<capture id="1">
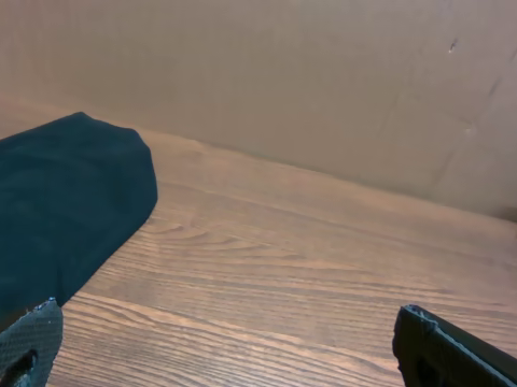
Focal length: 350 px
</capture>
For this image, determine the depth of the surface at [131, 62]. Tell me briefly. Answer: Looks like 54.2 cm.
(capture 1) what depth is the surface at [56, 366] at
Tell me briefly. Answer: About 22.3 cm.
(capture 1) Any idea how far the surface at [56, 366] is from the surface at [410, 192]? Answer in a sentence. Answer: The distance is about 62.9 cm.
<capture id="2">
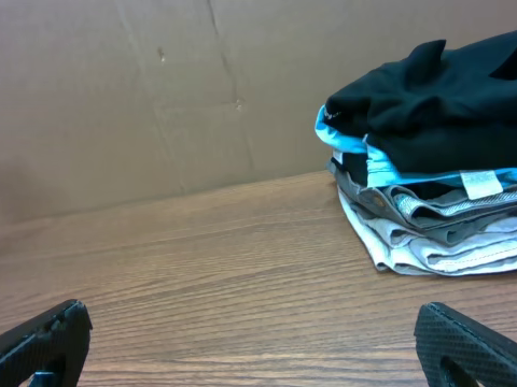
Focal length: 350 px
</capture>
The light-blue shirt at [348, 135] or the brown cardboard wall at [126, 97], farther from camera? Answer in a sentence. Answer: The brown cardboard wall is the farther one.
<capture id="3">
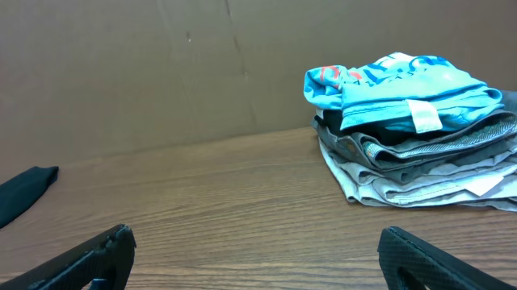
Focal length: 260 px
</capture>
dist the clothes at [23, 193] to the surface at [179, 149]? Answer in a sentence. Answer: That's roughly 34.8 cm.
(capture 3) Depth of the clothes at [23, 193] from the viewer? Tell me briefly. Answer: 57.9 cm.
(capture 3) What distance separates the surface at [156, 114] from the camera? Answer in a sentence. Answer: The camera is 65.8 cm from the surface at [156, 114].
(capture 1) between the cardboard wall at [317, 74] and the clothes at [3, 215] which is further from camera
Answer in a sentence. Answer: The cardboard wall, it's more distant.
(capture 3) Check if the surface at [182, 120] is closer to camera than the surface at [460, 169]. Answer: no
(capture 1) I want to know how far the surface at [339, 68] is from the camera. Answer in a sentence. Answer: The depth is 55.6 cm.
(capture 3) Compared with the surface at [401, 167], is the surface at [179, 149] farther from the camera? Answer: yes
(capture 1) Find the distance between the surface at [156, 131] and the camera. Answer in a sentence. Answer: Its depth is about 59.5 cm.
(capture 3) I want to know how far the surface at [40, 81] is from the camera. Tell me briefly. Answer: Estimated at 64.4 cm.
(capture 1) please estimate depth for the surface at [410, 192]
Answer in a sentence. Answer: I'd say 67.7 cm.
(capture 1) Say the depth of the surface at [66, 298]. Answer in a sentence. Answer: It's 26.7 cm away.
